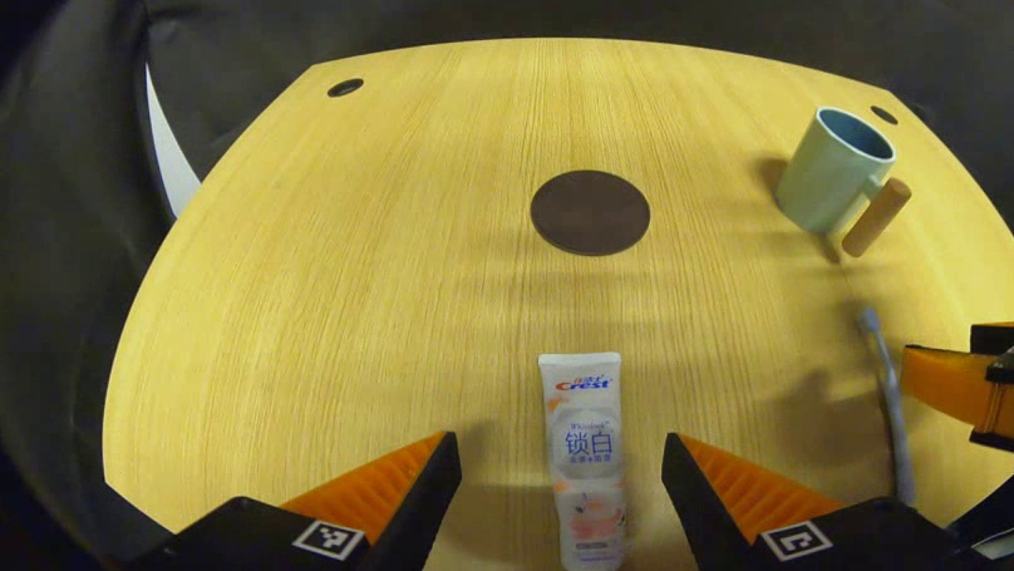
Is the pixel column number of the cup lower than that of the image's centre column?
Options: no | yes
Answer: no
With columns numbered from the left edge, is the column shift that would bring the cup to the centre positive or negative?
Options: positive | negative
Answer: negative
